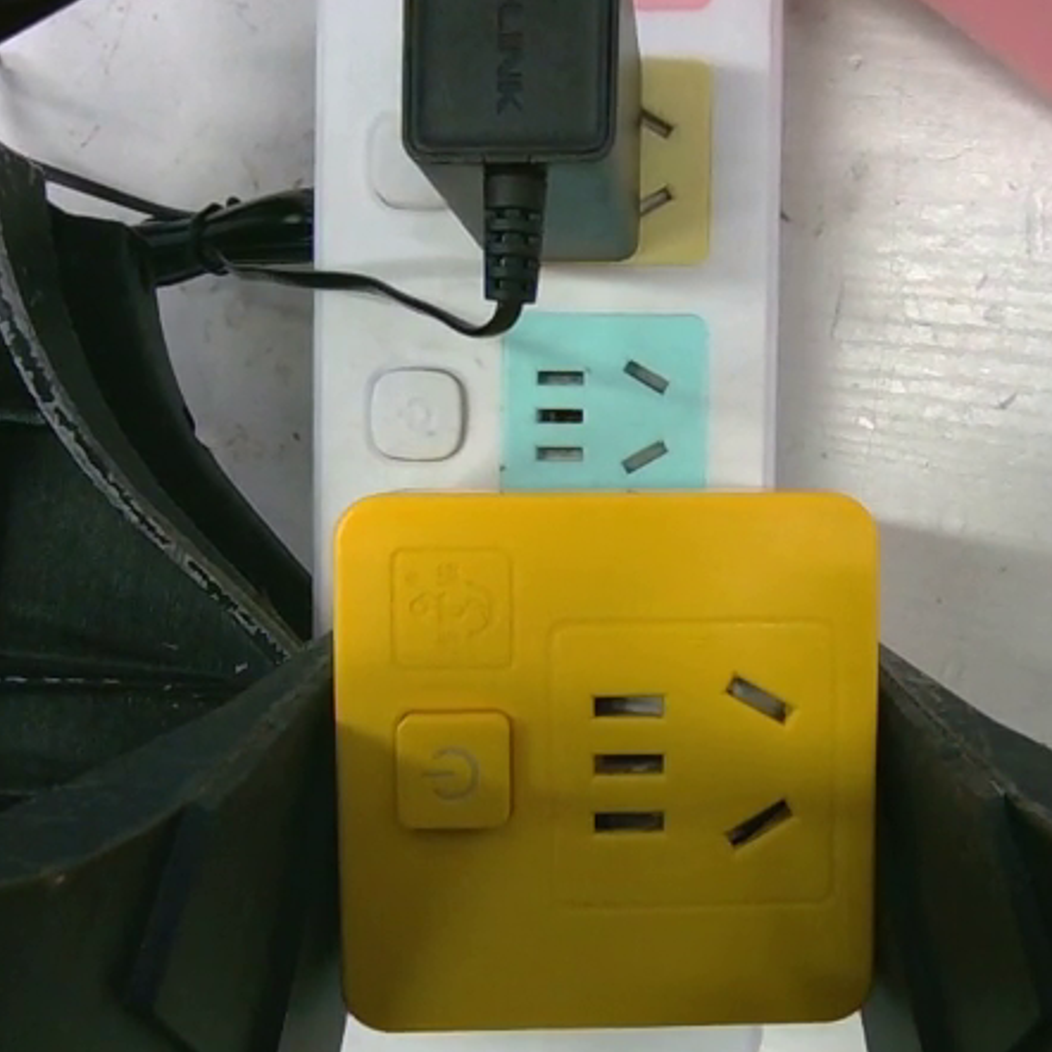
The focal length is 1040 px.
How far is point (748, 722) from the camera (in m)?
0.109
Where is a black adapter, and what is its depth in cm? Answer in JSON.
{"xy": [517, 20], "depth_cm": 11.8}
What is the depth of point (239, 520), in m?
0.198
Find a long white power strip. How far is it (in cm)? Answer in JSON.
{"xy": [615, 401], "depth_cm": 17.4}
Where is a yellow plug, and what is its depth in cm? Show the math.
Location: (608, 646)
Edge pixels: (340, 763), (875, 759)
Span in pixels = sqrt((875 - 340)^2 + (763 - 759)^2) = 535 px
Real span ≈ 5.7 cm
Distance from the camera = focal length * real span / span in pixels = 1040 * 5.7 / 535 = 11.1 cm
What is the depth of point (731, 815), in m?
0.109
